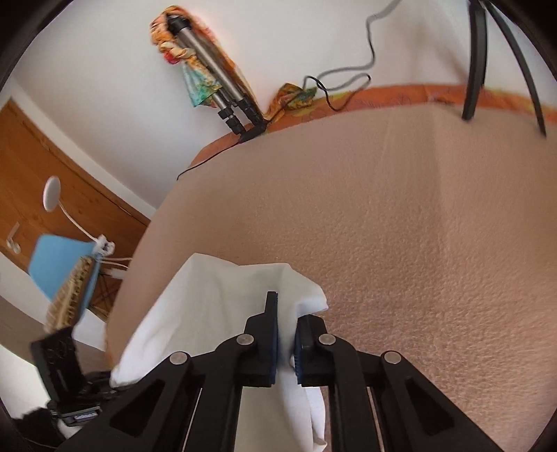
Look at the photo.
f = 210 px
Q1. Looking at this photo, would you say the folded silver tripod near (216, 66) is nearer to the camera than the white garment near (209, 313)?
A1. No

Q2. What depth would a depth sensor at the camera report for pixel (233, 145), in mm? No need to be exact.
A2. 394 mm

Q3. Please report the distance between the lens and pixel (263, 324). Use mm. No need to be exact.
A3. 89 mm

